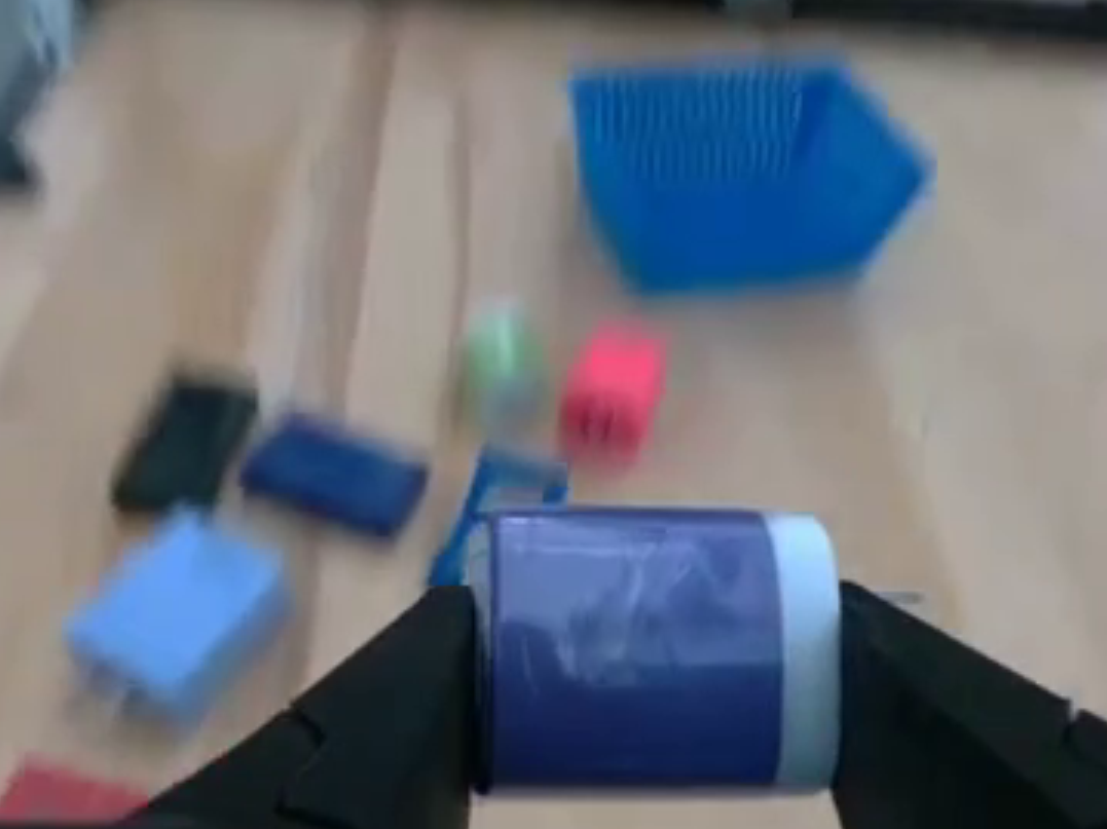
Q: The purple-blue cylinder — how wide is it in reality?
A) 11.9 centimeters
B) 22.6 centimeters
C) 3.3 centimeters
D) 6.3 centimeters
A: C
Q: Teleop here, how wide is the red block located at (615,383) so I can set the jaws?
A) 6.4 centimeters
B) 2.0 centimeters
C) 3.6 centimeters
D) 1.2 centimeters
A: C
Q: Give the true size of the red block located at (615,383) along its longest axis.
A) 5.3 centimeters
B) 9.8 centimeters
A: A
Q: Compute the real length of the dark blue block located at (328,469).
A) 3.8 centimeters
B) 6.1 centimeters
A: B
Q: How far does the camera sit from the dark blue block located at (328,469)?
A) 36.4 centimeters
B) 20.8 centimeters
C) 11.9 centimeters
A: A
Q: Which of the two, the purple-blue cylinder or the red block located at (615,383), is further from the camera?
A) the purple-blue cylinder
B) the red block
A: B
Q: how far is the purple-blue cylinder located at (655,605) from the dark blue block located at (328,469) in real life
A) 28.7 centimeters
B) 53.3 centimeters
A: A
